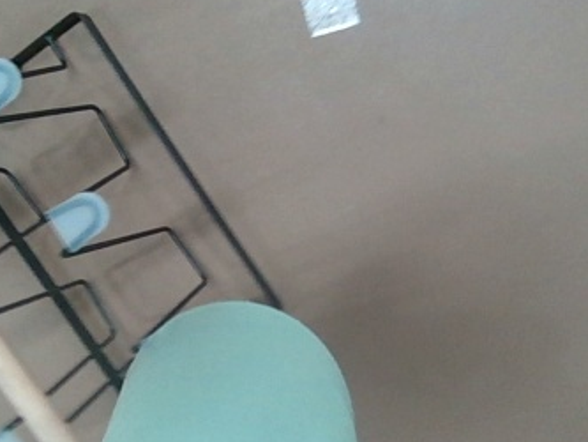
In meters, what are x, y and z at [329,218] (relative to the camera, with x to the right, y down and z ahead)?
(0.022, -0.001, 0.432)

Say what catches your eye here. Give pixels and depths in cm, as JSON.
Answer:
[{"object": "holder", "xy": [39, 250], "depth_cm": 46.2}]

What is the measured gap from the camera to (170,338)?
17.5 centimetres

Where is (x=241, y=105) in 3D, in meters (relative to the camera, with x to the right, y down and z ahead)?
(-0.033, -0.071, 0.425)

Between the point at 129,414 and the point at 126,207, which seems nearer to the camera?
the point at 129,414

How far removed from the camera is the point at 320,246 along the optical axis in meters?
0.436

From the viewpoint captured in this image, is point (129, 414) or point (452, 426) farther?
point (452, 426)

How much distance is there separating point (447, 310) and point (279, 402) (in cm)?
30.7

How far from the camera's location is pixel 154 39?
423mm

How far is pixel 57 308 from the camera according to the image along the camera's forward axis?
0.472m

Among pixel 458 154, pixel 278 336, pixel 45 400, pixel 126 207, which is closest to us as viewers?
pixel 278 336

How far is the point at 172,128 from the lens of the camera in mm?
433

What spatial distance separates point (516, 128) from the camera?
40.5 cm

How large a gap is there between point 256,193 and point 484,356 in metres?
0.178

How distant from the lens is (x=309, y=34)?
16.14 inches

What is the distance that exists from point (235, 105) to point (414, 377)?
0.209 metres

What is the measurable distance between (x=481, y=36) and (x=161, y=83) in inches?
7.60

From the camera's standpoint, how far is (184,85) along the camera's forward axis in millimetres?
426
